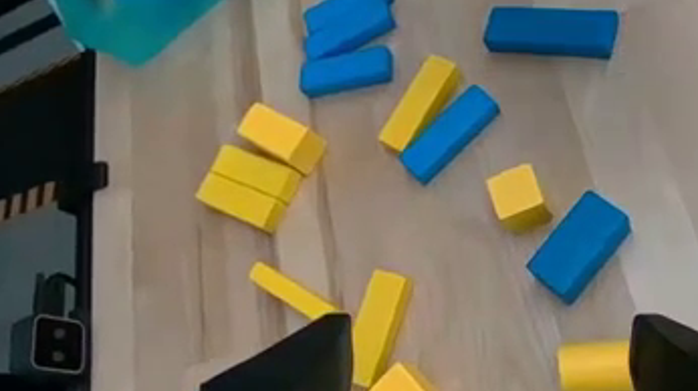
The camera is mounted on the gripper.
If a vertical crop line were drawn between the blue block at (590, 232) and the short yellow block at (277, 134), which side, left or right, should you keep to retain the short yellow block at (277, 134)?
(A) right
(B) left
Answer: B
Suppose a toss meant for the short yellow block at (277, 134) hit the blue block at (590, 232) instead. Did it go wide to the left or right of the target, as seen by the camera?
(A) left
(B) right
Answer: B
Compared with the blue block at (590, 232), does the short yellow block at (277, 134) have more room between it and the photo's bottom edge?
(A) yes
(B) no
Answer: A
